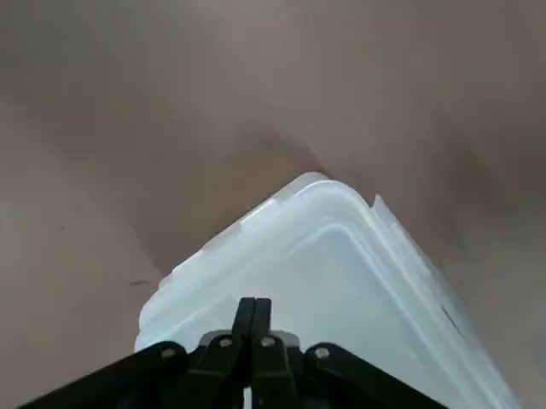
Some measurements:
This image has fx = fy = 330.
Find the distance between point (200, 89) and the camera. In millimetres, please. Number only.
264
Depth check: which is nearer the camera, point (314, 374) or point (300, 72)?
point (314, 374)
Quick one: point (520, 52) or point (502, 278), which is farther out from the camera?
point (502, 278)
